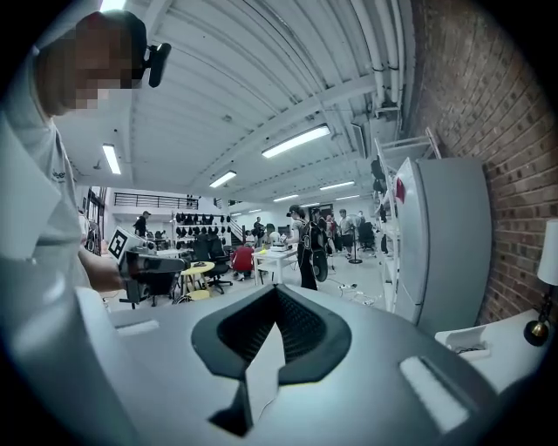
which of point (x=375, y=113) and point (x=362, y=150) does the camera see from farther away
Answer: point (x=362, y=150)
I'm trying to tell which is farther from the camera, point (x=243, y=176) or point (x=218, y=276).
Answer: point (x=243, y=176)
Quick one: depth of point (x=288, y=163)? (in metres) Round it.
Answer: 3.4m
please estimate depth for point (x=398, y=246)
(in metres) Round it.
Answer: 1.0m
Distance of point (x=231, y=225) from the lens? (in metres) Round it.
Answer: 4.6m
